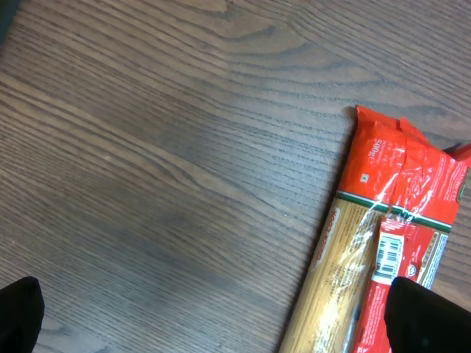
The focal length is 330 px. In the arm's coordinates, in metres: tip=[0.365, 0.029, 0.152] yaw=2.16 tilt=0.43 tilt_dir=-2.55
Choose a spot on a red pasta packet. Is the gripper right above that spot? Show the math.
Red pasta packet: pixel (420, 194)
Spot straight below the gripper: (207, 219)
Offset right in the image ≈ 0.141 m
Offset up in the image ≈ 0.024 m
Image right, in the arm's axes = (cos(yaw), sin(yaw)) = (cos(2.16), sin(2.16)) = (-0.556, 0.831)
Image up, in the arm's axes = (-sin(yaw), cos(yaw)) = (-0.831, -0.556)
Move = offset right × image right + offset up × image up = 0.141 × (-0.556, 0.831) + 0.024 × (-0.831, -0.556) = (-0.098, 0.104) m
New position = tip + move = (0.365, 0.029) + (-0.098, 0.104) = (0.267, 0.133) m
Length of the move = √((-0.098)² + 0.104²) = 0.143 m
Lined up (within 0.02 m)? 0.143 ≥ 0.02, so no
